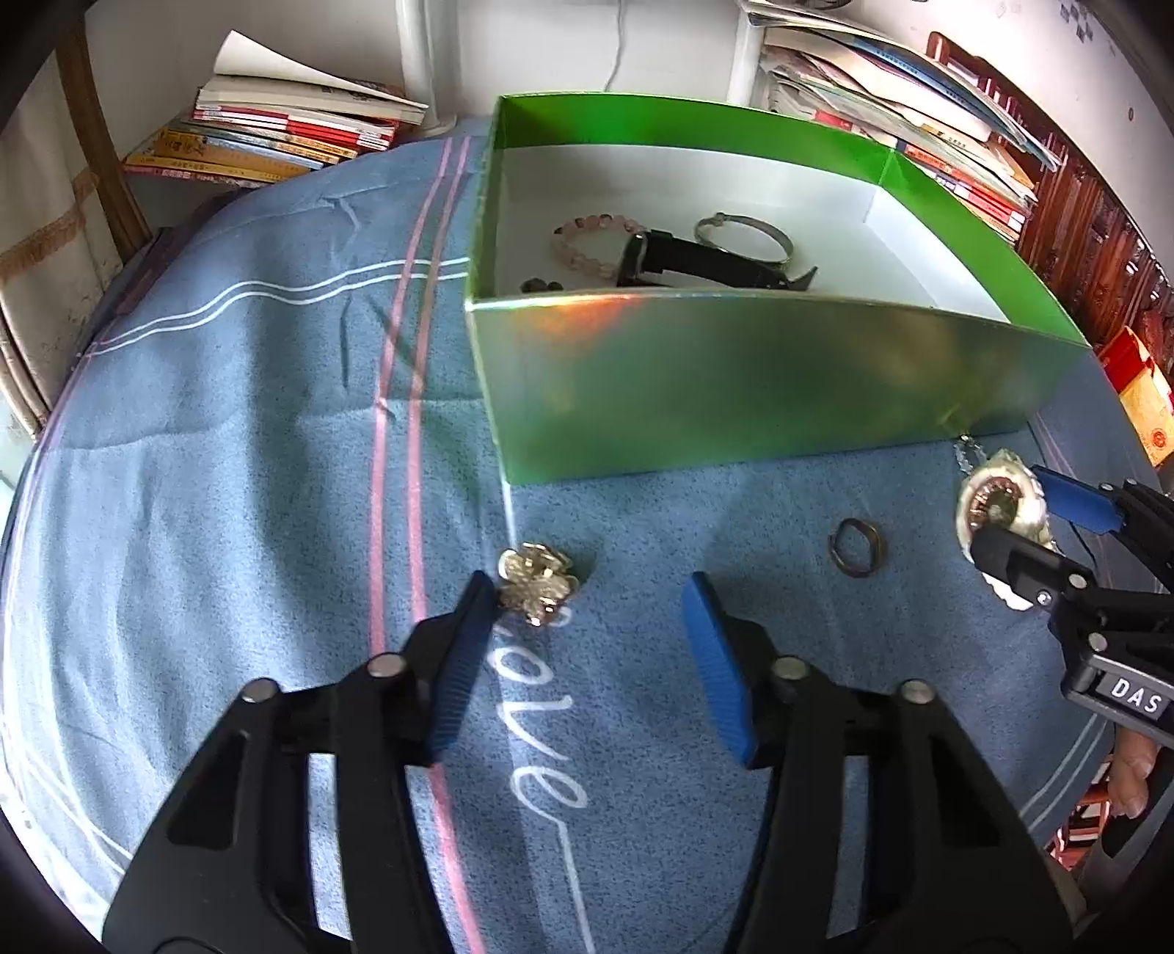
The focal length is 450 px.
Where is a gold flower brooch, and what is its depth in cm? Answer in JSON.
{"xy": [534, 584], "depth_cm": 12.5}
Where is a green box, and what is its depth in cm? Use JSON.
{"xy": [771, 382], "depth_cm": 11.2}
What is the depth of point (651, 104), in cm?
19.4
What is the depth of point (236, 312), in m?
0.189
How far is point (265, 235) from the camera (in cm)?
24.2
